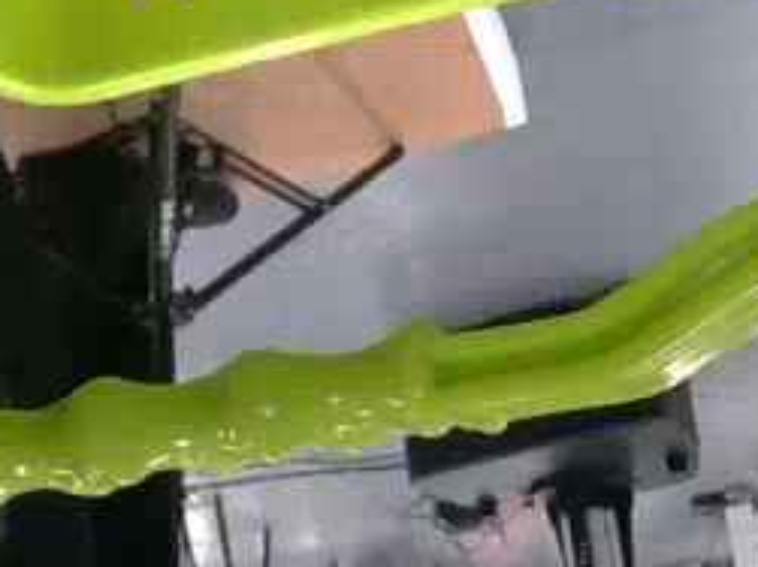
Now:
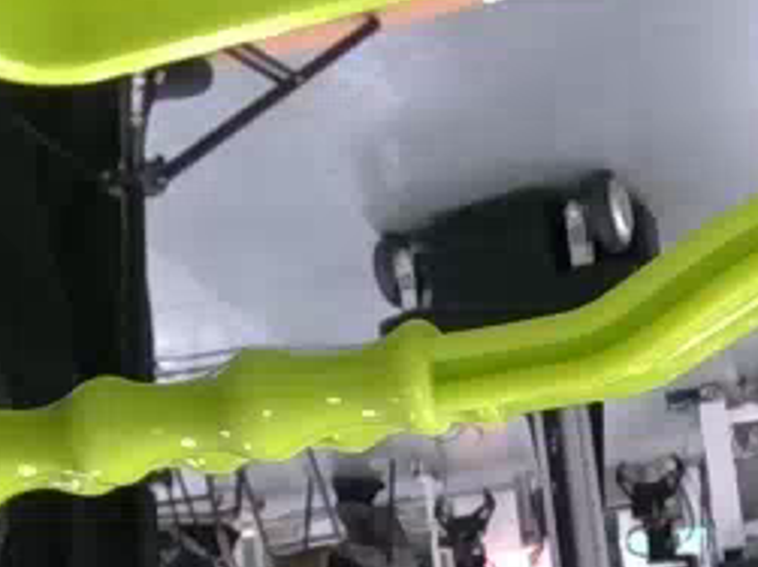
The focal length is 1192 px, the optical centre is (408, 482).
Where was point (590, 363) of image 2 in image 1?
moved
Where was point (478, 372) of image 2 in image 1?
moved
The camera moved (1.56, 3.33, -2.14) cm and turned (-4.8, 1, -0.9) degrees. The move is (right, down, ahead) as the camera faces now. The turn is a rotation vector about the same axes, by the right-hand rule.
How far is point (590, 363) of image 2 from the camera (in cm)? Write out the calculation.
Match in image 1: it moved, so can't triangulate
Depth by eye ≈ 16.3 cm
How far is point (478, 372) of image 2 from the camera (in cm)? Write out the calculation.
Match in image 1: it moved, so can't triangulate
Depth by eye ≈ 16.5 cm
